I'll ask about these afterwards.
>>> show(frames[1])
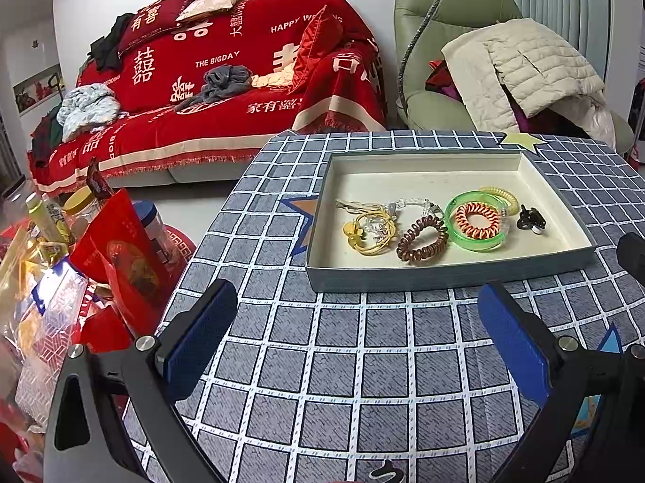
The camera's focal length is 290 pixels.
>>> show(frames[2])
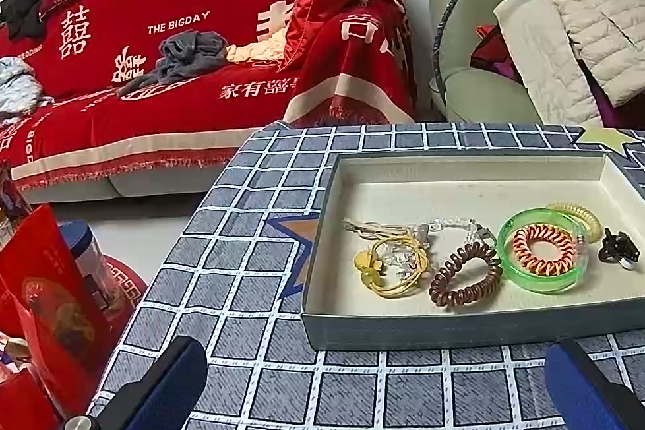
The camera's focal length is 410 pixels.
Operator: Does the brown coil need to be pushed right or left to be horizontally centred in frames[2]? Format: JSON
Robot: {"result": "left"}
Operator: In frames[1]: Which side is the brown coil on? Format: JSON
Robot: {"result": "right"}
